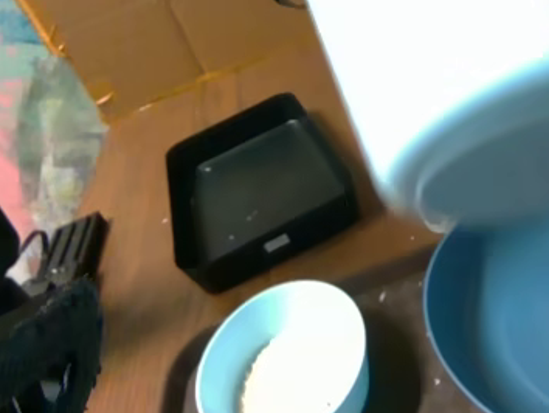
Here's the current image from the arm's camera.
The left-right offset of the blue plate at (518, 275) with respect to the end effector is 13 cm right.
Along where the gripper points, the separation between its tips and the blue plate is 22 cm.
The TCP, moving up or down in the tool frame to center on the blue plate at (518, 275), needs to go 18 cm down.
